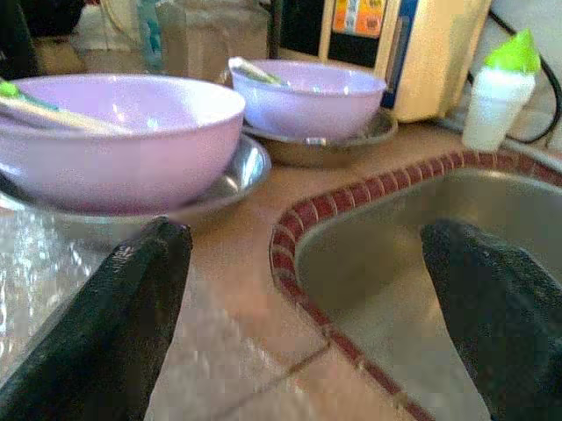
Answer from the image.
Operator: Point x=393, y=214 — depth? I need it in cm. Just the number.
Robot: 31.0
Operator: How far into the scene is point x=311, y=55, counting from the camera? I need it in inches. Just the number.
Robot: 17.1
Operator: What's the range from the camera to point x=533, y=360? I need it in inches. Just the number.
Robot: 2.4
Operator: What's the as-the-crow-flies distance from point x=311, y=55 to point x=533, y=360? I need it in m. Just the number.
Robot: 0.429
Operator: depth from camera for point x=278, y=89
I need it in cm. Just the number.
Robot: 26.6
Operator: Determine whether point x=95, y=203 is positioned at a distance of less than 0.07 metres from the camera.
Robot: no
